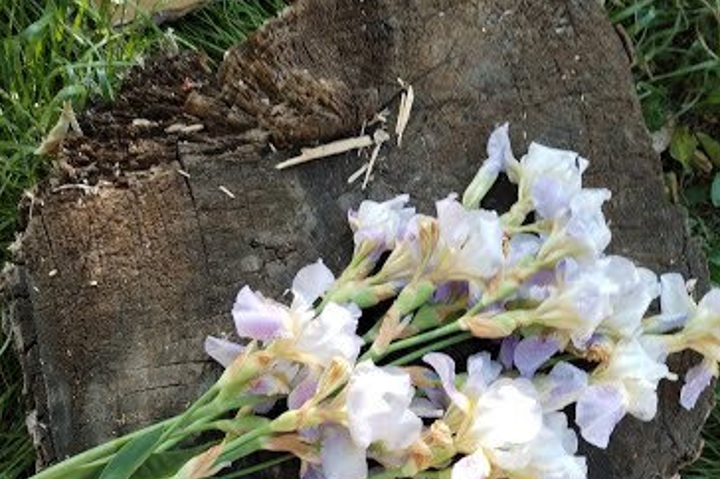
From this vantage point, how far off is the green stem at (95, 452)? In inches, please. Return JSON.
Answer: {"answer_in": 41.0}
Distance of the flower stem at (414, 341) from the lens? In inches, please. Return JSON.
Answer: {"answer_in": 41.1}
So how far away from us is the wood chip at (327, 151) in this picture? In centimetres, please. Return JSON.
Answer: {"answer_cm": 112.2}
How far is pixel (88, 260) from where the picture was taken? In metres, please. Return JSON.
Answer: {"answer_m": 1.091}
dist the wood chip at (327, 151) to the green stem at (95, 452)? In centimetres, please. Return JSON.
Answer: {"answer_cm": 26.3}
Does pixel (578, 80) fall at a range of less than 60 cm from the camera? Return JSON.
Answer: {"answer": false}
